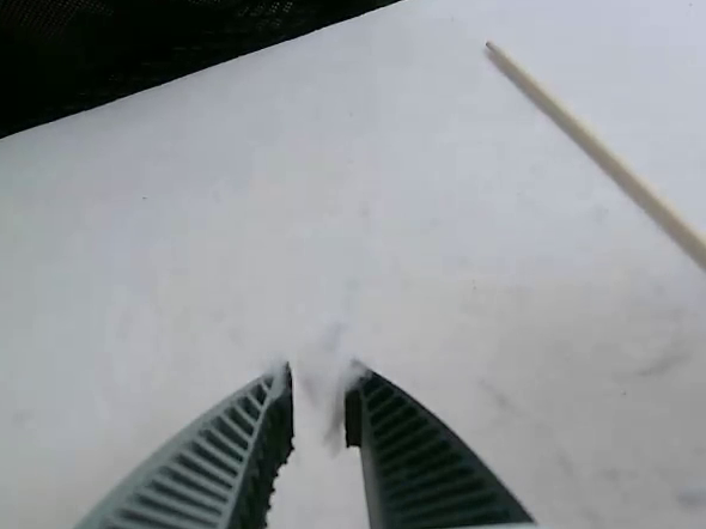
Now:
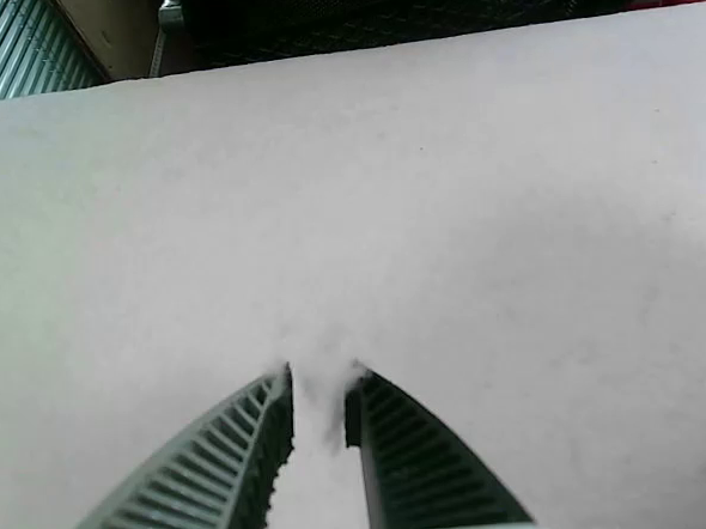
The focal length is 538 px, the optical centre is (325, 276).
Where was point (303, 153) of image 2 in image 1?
[38, 225]
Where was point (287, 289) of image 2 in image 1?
[28, 368]
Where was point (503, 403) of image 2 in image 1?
hidden
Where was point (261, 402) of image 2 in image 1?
on the gripper
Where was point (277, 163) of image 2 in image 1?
[12, 241]
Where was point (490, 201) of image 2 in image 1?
[219, 230]
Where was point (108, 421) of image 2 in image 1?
out of view
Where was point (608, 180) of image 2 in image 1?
[320, 186]
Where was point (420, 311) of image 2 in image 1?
[161, 355]
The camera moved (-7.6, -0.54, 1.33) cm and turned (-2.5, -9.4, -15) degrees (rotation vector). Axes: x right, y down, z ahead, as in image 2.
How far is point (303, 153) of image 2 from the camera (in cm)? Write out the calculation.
Match in image 1: (38, 225)
Lens distortion: small
With the camera's turn undone = (38, 225) rotated by (2.5, 9.4, 15) degrees = (164, 148)
Disparity in x = 164 - 303 = -139 px
Pixels from centre = 164 - 325 = -161 px
Depth = (focal length * move right - pixels from centre * move ahead) / disparity = (538 * (-7.6) - (-161) * 1.33) / (-139) = (-4088.8 - (-214.13)) / (-139) = -3874.67 / (-139) = 27.9 cm
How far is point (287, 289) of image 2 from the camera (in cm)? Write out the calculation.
Match in image 1: (28, 368)
Lens distortion: small
With the camera's turn undone = (28, 368) rotated by (2.5, 9.4, 15) degrees = (125, 276)
Disparity in x = 125 - 287 = -162 px
Pixels from centre = 125 - 325 = -200 px
Depth = (focal length * move right - pixels from centre * move ahead) / disparity = (538 * (-7.6) - (-200) * 1.33) / (-162) = (-4088.8 - (-266)) / (-162) = -3822.8 / (-162) = 23.6 cm
